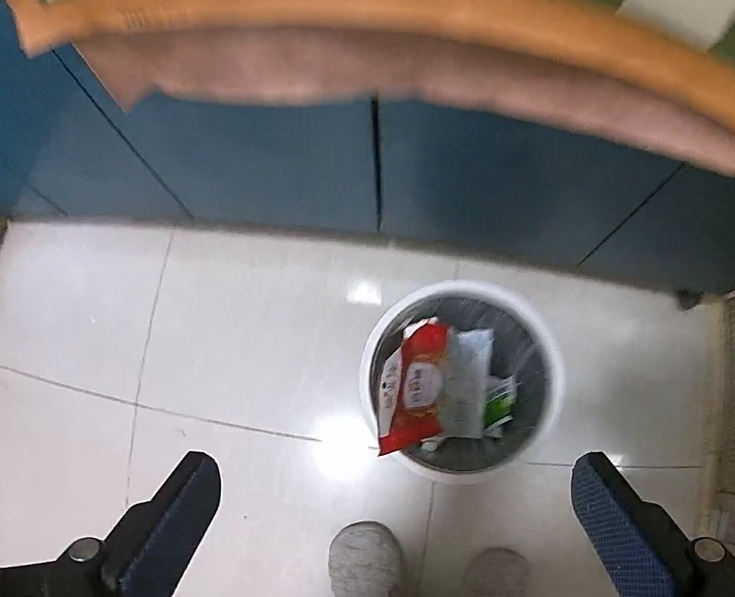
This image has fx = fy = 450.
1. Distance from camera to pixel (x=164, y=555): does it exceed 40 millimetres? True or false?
true
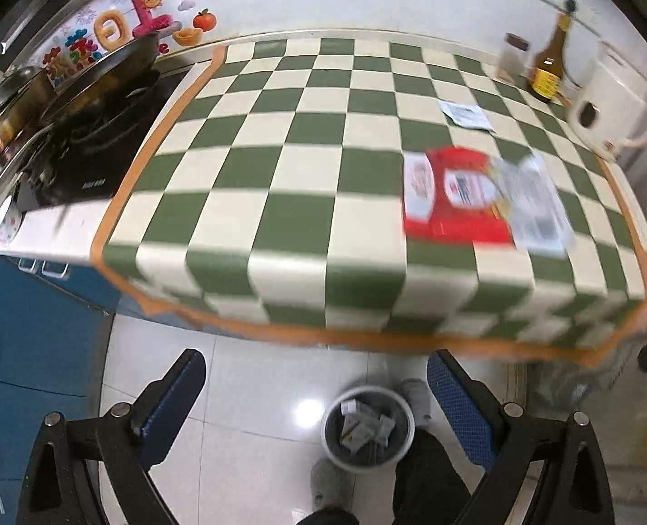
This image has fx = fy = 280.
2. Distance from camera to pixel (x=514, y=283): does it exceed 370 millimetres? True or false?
false
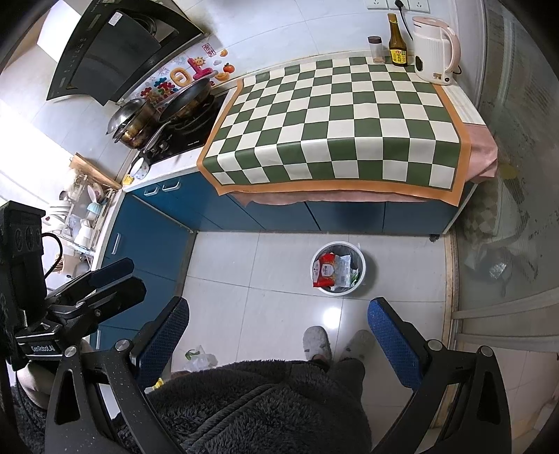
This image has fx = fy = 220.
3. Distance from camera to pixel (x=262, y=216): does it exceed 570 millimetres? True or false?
true
